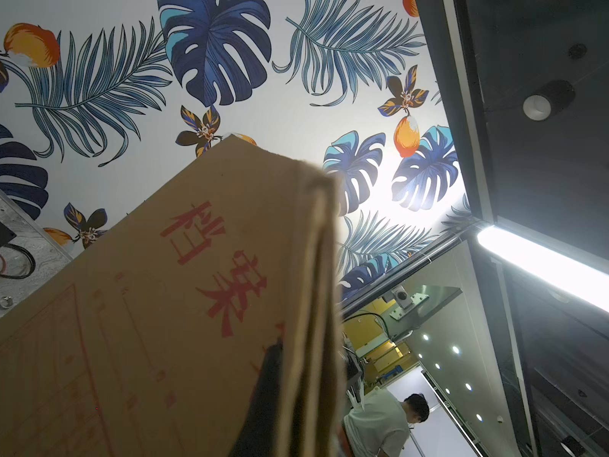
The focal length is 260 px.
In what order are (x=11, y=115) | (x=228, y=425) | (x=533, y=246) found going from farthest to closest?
1. (x=533, y=246)
2. (x=11, y=115)
3. (x=228, y=425)

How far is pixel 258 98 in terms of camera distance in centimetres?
55.6

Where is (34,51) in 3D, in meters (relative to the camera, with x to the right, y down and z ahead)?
(-0.507, -0.310, 0.429)

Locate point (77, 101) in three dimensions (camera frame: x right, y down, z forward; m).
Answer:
(-0.460, -0.239, 0.473)

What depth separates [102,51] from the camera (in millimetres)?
455

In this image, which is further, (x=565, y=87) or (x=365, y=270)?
(x=565, y=87)

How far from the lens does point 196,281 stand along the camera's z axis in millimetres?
130

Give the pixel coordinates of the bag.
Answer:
(148, 316)

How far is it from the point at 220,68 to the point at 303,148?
242mm

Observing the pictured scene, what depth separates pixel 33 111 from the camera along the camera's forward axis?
0.460m

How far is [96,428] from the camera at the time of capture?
0.111 meters

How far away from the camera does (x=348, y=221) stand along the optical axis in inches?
28.44

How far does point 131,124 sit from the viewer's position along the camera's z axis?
51.0 centimetres

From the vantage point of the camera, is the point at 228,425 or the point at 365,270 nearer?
the point at 228,425

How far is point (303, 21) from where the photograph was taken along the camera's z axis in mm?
527

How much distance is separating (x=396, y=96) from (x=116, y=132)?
64.7cm

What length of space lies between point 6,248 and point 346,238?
0.709m

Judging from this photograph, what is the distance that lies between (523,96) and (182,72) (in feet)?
8.283
